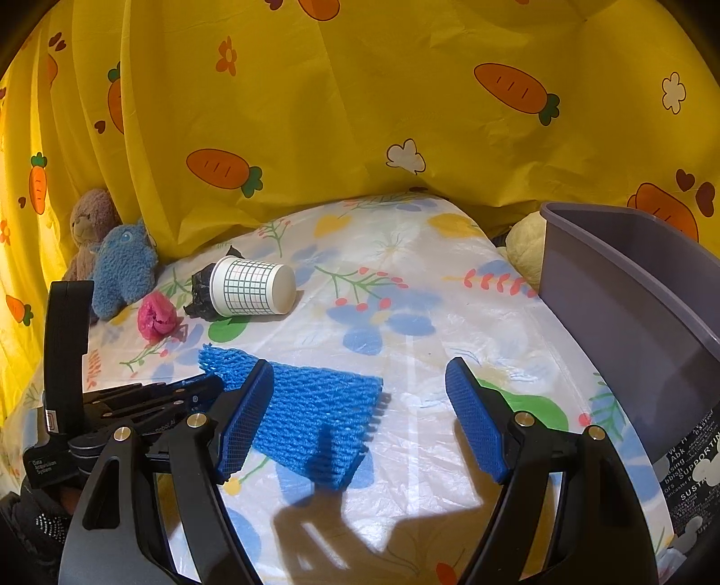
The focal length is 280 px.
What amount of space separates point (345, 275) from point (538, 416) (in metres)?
0.24

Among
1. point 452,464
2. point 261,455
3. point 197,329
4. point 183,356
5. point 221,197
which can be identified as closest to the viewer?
point 452,464

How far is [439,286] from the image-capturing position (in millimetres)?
263

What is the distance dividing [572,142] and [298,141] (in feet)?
1.62

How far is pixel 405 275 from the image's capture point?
287mm

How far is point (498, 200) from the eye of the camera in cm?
43.6

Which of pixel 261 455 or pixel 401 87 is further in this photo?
pixel 401 87

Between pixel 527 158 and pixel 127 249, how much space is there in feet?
2.61

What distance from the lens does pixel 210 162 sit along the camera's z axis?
0.44 metres

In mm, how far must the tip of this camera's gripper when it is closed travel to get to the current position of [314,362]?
101

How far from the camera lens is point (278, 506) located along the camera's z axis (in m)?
0.13

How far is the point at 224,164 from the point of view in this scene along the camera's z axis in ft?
1.49

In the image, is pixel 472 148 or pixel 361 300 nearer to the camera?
pixel 361 300

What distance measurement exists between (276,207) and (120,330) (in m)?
0.38

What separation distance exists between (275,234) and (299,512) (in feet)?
1.34

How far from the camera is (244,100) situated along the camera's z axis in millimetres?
362

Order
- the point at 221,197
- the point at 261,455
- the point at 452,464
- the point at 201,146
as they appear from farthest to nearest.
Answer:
the point at 221,197 → the point at 201,146 → the point at 261,455 → the point at 452,464

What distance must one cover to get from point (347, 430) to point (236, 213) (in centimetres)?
49.3

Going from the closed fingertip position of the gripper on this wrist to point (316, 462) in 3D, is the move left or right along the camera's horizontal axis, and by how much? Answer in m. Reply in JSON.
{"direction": "left", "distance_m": 0.026}

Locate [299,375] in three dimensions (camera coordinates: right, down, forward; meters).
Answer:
(-0.043, 0.059, 0.194)

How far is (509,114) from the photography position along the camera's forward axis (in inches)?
13.88

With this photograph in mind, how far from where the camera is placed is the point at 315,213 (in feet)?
1.51

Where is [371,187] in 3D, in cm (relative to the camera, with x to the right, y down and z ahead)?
(2.3, -17.8, 43.8)

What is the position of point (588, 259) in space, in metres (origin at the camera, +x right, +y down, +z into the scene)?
(0.163, -0.025, 0.146)

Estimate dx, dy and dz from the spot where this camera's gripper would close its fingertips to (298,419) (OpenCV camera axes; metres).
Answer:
(-0.041, 0.046, 0.040)

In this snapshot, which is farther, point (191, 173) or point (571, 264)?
point (191, 173)

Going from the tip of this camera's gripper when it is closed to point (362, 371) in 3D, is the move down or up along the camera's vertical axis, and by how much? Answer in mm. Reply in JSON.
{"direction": "down", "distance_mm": 21}
